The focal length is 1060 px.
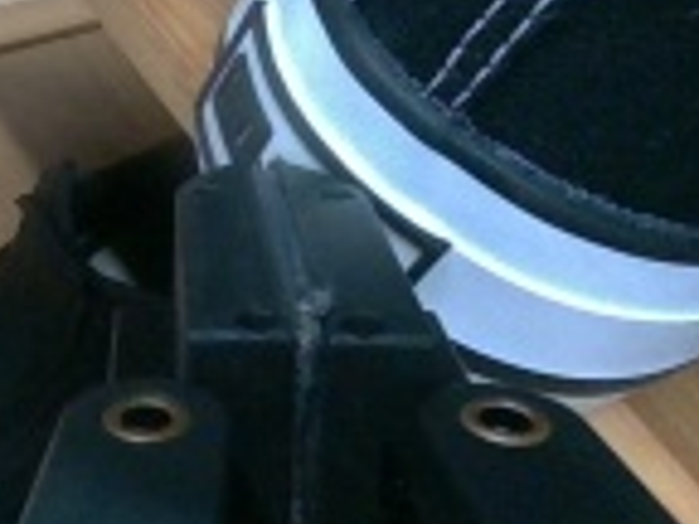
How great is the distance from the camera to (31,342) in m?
0.207

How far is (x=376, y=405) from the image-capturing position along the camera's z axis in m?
0.083

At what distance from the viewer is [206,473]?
2.71 inches

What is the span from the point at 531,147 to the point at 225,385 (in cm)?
5.3

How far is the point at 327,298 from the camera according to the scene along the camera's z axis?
0.282ft

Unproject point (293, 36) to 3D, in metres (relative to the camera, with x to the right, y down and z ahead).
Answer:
(-0.007, -0.027, 0.126)

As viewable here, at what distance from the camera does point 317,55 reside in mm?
124

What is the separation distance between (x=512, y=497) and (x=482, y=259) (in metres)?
0.057

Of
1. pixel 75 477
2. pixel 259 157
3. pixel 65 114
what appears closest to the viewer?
pixel 75 477

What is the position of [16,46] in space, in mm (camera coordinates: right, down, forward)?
(-125, -81, 380)

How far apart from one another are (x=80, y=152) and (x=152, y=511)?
1.038ft

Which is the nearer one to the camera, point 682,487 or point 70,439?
point 70,439

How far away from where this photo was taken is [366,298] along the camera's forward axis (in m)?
0.086

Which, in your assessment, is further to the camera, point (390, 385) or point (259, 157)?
point (259, 157)

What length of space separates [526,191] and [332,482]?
0.162 feet

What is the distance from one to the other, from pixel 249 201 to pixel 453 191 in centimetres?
2.7

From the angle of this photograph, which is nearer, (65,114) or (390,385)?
(390,385)

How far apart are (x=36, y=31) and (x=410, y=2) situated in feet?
0.982

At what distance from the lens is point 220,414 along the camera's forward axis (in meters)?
0.075

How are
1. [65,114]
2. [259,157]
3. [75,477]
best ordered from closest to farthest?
[75,477]
[259,157]
[65,114]

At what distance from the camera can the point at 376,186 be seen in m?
0.114

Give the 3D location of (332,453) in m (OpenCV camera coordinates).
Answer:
(-0.002, 0.015, 0.083)

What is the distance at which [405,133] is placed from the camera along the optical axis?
119 millimetres
